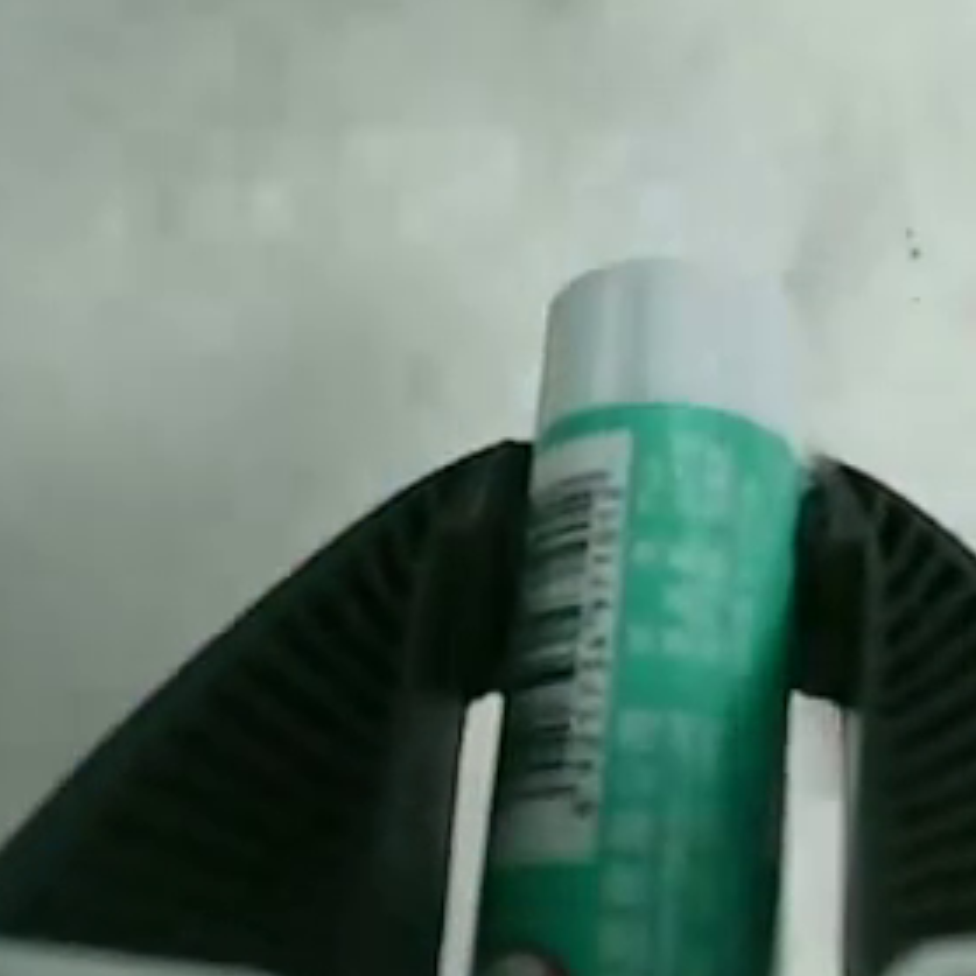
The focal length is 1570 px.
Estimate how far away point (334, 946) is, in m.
0.084
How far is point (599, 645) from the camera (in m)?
0.111
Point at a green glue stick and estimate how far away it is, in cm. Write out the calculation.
Location: (648, 750)
Edges: (505, 694), (787, 711)
Apparent span = sqrt((787 - 505)^2 + (711 - 694)^2) = 283 px
Actual span ≈ 2.0 cm
Distance = focal length * actual span / apparent span = 1570 * 2.0 / 283 = 11.1 cm
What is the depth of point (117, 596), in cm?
18.3
